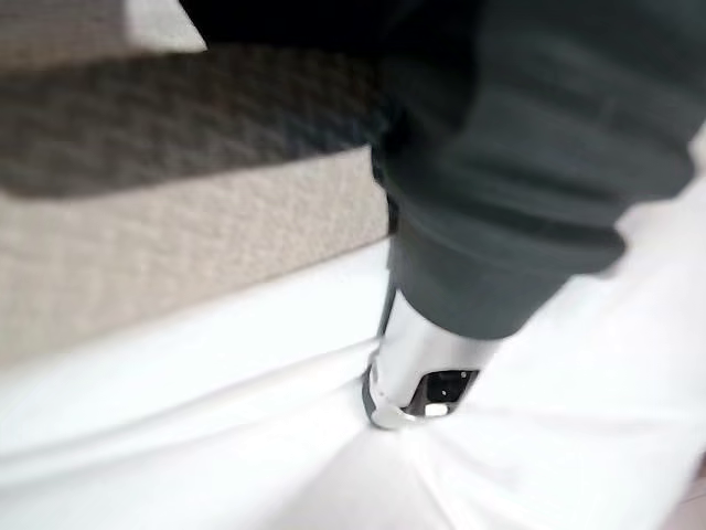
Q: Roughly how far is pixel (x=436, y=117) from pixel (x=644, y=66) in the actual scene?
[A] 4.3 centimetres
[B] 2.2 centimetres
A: [A]
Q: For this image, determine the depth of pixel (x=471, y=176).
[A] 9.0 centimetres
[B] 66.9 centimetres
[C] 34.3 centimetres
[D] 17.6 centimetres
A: [A]
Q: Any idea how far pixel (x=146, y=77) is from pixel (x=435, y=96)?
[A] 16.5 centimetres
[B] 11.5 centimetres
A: [B]
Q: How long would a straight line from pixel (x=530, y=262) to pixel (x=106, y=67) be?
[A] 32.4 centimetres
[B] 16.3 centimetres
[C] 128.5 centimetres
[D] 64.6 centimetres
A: [B]
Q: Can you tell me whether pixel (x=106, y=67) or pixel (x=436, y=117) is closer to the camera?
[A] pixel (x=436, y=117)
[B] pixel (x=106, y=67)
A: [A]
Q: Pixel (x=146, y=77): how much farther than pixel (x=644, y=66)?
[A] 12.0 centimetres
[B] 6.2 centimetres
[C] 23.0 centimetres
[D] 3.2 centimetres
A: [B]
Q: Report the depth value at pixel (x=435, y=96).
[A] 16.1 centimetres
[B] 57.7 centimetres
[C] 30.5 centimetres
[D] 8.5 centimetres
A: [D]
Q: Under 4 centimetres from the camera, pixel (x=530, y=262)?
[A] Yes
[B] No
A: [B]
